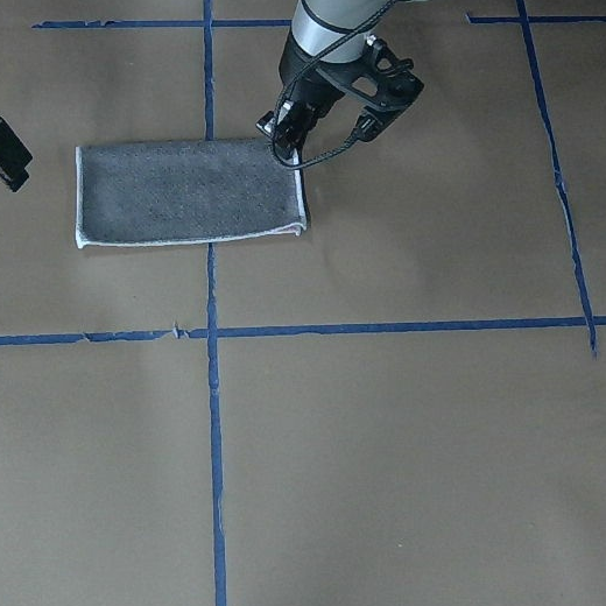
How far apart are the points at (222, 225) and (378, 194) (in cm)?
18.2
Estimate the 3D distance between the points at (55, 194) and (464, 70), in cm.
50.7
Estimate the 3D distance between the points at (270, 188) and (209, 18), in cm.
25.0
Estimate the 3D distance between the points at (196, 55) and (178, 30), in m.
0.043
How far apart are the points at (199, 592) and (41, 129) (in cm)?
52.5
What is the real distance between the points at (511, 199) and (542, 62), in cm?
20.3
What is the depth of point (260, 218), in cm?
87.9
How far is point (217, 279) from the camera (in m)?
0.857
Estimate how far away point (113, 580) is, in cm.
73.1
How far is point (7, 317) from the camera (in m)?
0.832
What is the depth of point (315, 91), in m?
0.771
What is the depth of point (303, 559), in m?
0.748
